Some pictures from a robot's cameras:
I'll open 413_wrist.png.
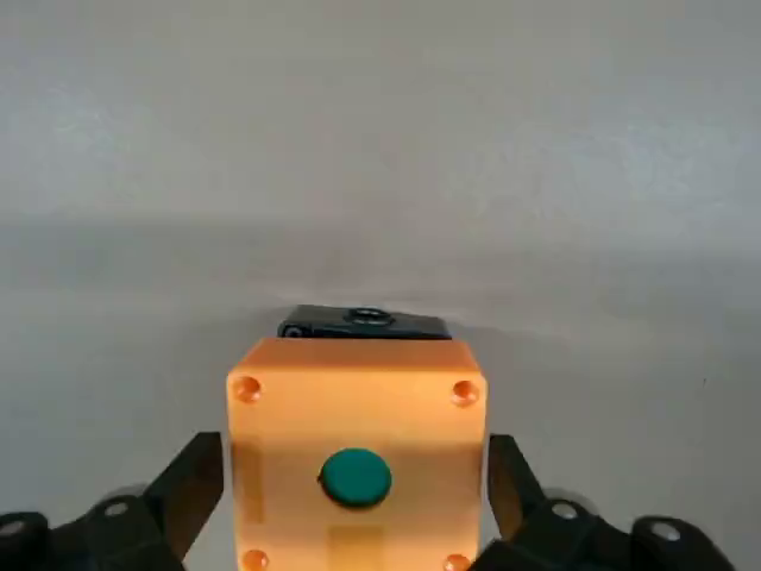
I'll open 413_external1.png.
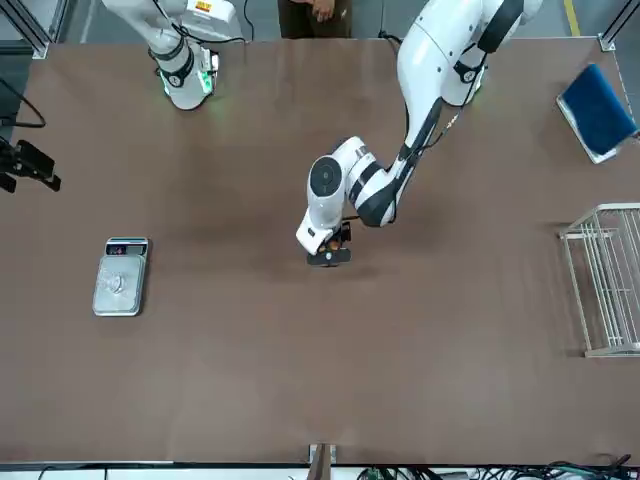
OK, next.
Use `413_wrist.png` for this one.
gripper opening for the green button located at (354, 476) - 22 mm
